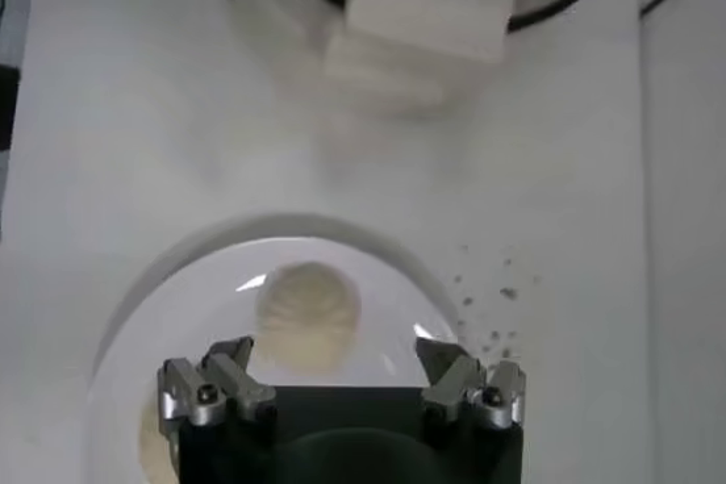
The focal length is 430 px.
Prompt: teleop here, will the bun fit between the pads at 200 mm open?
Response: Yes.

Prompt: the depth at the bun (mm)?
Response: 345 mm.

